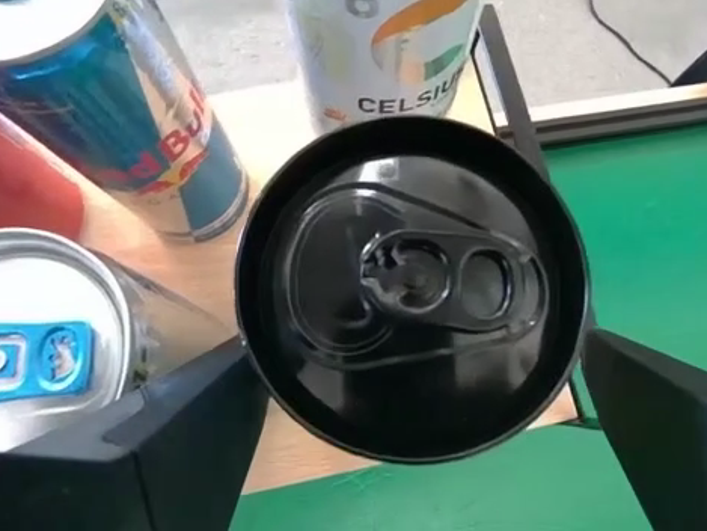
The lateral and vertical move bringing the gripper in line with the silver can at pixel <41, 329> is 7.5 cm left and 1.3 cm up.
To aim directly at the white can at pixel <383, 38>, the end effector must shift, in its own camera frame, up.
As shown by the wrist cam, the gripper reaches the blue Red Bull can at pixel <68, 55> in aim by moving up.
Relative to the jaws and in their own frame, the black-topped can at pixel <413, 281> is 0.5 cm left, 2.2 cm up and 1.4 cm back.
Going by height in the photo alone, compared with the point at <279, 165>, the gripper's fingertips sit lower.
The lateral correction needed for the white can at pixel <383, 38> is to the left.
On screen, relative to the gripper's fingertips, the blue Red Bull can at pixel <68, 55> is higher.
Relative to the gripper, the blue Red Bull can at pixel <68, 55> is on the left.
